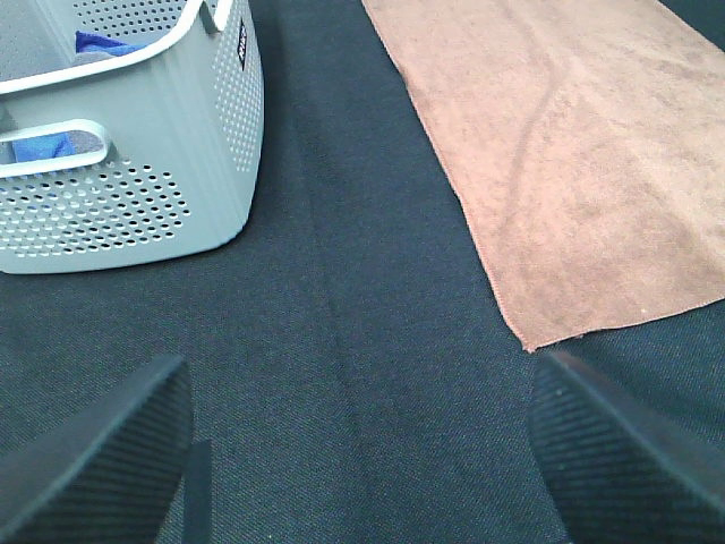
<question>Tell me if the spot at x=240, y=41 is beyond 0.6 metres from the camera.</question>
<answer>Nope.</answer>
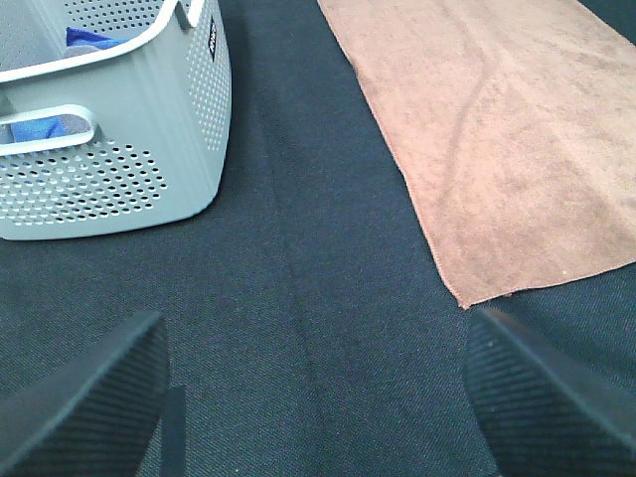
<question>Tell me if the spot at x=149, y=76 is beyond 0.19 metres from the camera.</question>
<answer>Yep.</answer>
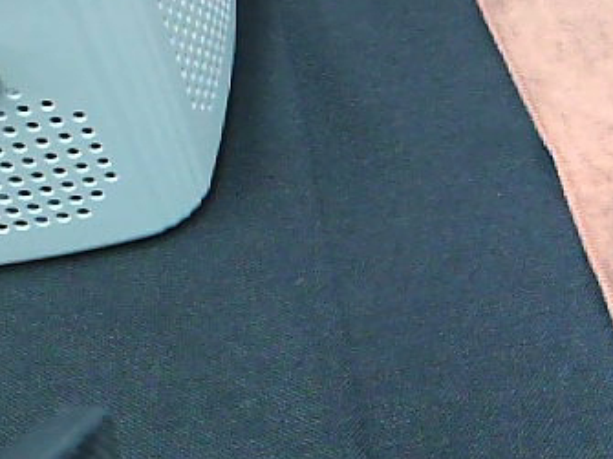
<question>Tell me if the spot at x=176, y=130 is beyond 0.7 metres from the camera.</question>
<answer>Nope.</answer>
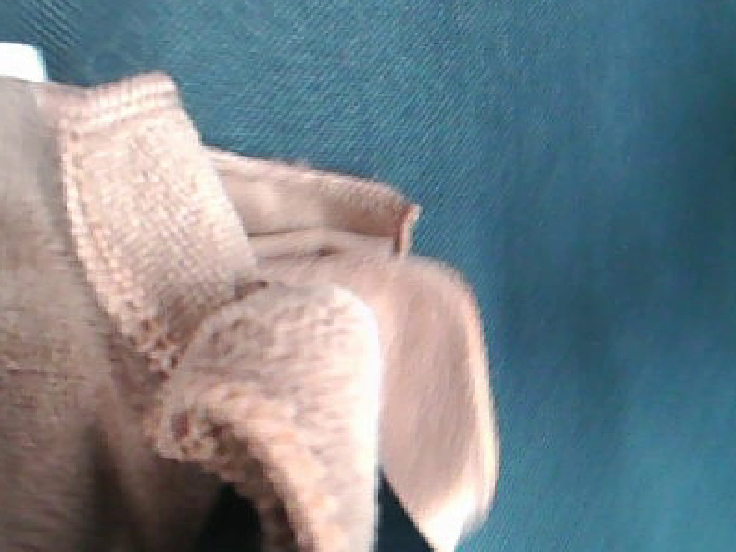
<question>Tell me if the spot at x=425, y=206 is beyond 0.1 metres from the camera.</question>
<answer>Yep.</answer>
